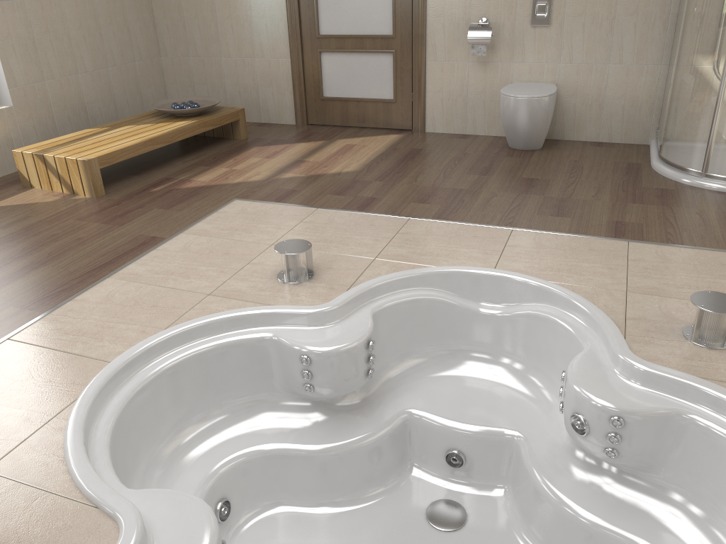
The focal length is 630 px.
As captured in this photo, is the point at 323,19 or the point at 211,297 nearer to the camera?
the point at 211,297

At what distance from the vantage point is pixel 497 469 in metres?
2.30

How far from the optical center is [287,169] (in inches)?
154

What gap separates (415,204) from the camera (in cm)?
326

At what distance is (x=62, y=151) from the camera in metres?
3.62

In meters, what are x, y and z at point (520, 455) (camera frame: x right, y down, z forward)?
(0.55, 0.64, 2.20)

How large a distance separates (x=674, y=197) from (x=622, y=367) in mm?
1664

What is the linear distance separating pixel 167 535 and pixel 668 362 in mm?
1505

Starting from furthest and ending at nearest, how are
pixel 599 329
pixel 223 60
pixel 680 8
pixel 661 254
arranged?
pixel 223 60, pixel 680 8, pixel 661 254, pixel 599 329

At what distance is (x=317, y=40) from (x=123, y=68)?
152cm

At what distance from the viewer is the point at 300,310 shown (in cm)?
226

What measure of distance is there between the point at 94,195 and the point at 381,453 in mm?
2281

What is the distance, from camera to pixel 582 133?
167 inches

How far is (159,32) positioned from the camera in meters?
5.11

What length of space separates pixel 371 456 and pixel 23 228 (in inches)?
83.8

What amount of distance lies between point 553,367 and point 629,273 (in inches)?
19.6

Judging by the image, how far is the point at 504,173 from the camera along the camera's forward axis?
3677 millimetres

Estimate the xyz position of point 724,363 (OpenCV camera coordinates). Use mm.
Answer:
(1099, 277, 1912)

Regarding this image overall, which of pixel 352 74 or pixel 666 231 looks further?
pixel 352 74

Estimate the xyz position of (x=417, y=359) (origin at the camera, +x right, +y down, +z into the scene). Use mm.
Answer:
(223, 359, 2581)

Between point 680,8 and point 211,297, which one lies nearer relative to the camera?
point 211,297

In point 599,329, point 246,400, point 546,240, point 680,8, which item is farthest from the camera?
point 680,8

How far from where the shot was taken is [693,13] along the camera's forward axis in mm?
3234
